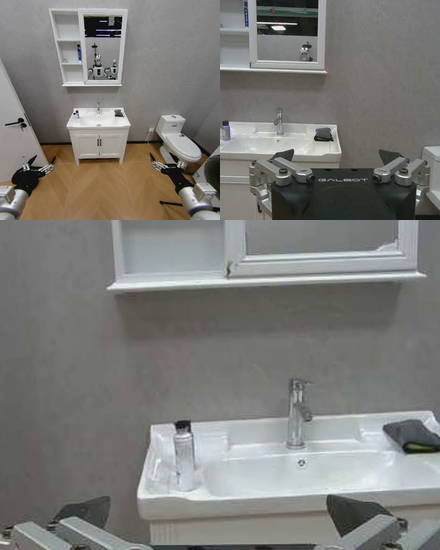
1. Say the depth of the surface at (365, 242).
roughly 1.2 m
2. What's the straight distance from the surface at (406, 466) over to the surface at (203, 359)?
roughly 0.6 m
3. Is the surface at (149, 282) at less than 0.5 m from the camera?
no
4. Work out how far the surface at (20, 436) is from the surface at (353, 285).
roughly 1.0 m
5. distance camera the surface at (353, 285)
roughly 1.3 m
